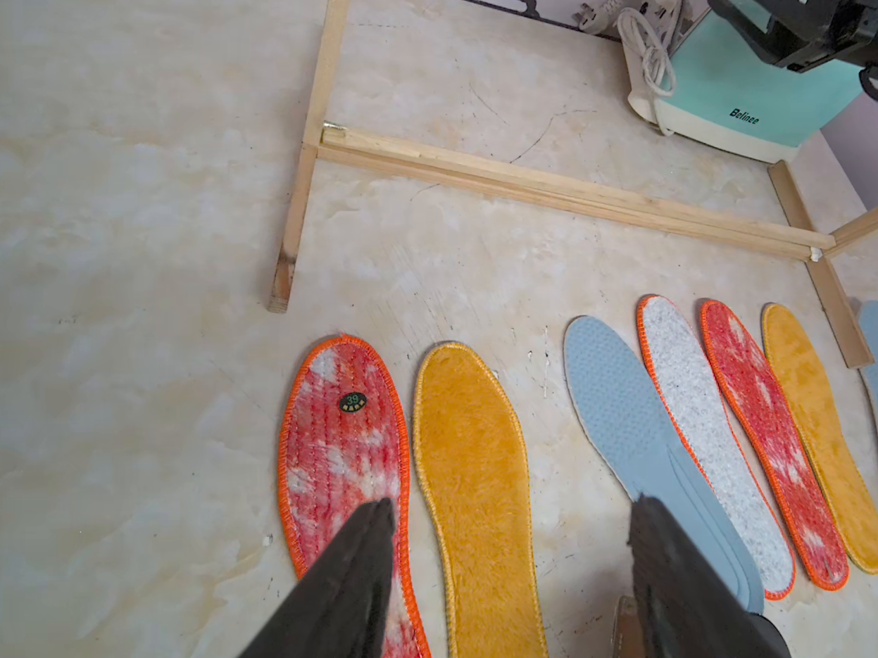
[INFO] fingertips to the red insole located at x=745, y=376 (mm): 436
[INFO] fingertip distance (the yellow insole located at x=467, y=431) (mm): 249
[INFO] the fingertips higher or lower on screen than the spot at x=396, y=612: higher
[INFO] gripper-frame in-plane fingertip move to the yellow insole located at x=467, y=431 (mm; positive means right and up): [-26, -165]
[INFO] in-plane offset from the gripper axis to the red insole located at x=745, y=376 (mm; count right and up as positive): [234, -213]
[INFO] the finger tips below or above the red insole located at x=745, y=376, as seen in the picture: below
